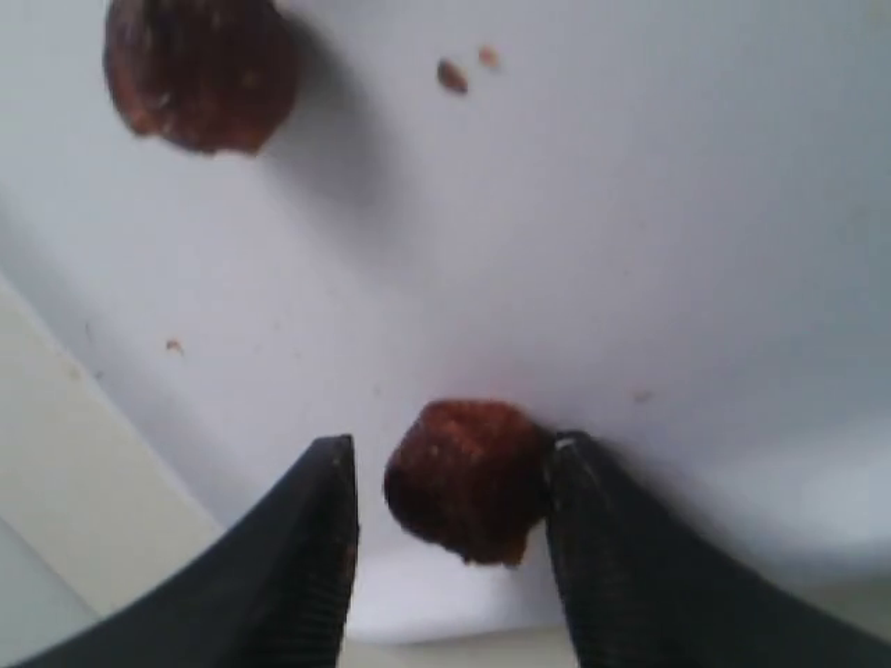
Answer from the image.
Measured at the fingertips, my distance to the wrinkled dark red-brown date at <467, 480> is 0.003 m.
